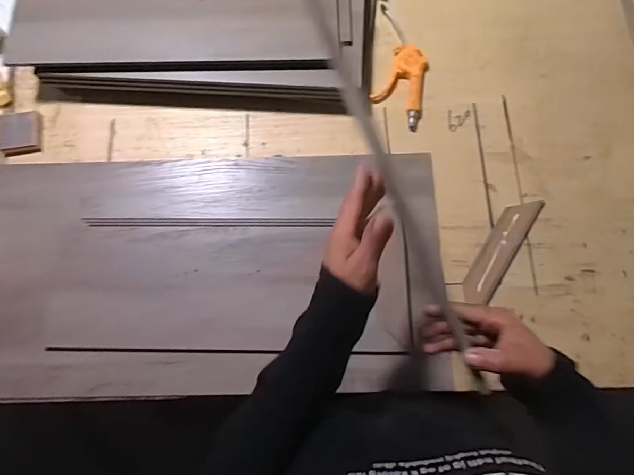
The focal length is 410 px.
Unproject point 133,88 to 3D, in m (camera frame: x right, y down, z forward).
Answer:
(-0.313, -0.254, 0.696)

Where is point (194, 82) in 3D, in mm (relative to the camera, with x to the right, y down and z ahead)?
(-214, -272, 717)

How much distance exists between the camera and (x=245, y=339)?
1.980 ft

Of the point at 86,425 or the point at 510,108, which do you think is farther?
the point at 86,425

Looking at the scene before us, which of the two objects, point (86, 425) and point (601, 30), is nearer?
point (601, 30)

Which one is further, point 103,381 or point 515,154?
point 515,154

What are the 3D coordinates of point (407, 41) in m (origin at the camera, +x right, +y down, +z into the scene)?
(0.161, -0.350, 0.735)

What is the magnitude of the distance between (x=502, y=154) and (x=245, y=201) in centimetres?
42.6

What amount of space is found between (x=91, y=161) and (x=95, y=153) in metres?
0.015

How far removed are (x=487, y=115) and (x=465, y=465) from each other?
576 millimetres

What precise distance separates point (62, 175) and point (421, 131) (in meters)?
0.586

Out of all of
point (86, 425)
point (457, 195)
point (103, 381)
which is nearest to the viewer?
point (103, 381)

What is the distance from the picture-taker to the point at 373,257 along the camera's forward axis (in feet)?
1.154

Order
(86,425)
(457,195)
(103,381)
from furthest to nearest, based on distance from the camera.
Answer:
(86,425) > (457,195) > (103,381)

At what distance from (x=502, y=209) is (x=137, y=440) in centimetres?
101.8

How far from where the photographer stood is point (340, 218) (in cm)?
37.9

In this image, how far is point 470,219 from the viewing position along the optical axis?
65.4 centimetres

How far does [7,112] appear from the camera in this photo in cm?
69.1

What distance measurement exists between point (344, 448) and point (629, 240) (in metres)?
0.549

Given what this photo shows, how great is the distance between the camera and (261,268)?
24.80 inches

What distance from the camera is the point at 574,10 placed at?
0.737 meters

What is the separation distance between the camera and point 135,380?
57.6 centimetres

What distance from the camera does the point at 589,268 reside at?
63.9 centimetres
